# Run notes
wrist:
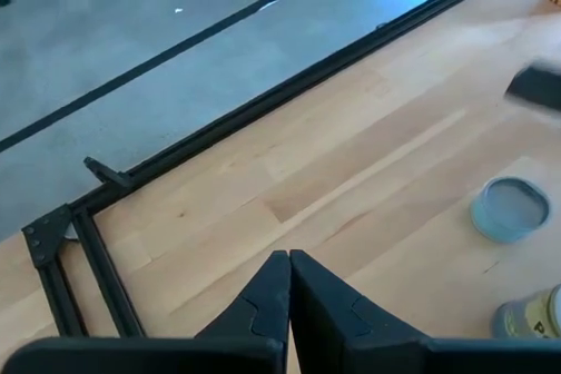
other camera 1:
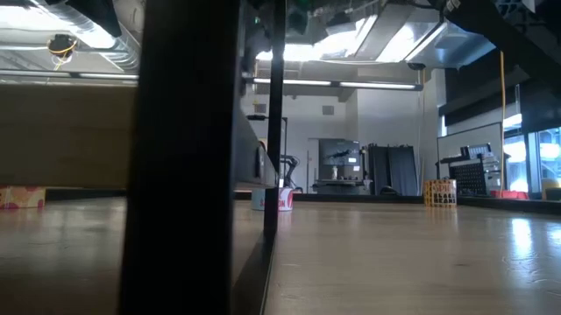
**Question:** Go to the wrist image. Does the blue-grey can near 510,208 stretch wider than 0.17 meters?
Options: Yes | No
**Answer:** No

